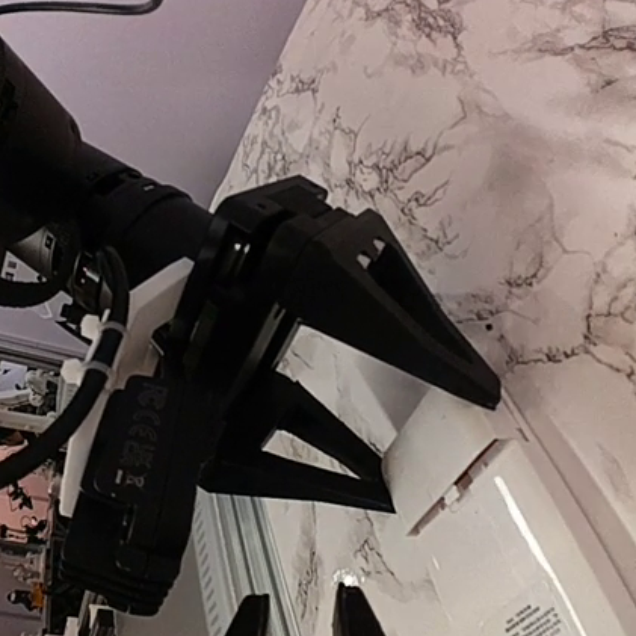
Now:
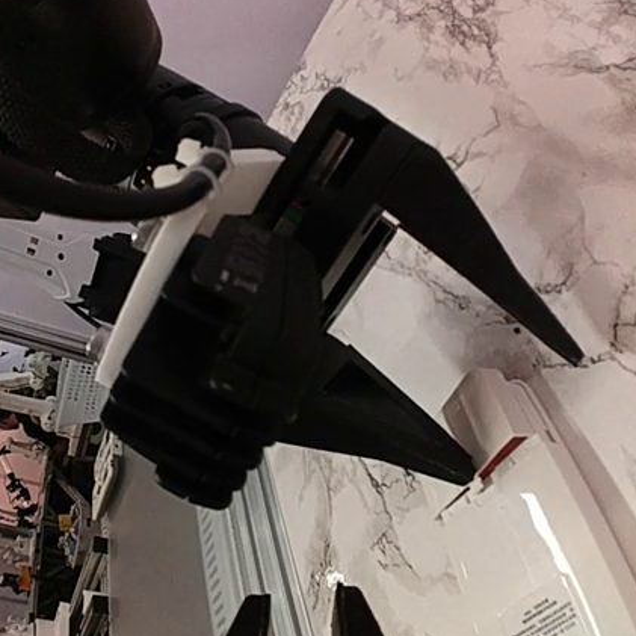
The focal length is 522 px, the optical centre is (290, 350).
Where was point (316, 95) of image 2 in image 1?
[291, 98]
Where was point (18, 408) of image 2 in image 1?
[20, 425]
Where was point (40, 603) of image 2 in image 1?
[53, 618]
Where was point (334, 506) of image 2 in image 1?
[318, 514]
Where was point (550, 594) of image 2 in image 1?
[532, 600]
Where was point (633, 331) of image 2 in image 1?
[607, 322]
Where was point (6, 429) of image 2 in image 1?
[12, 447]
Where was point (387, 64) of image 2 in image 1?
[357, 62]
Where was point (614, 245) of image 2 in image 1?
[584, 232]
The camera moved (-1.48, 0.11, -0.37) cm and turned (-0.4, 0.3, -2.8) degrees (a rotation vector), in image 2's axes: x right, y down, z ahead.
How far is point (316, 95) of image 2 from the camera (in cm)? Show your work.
Match in image 1: (291, 98)
Lens distortion: too large to triangulate
Depth ≈ 46.7 cm
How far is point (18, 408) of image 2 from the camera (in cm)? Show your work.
Match in image 1: (20, 425)
Lens distortion: too large to triangulate
Depth ≈ 129.7 cm
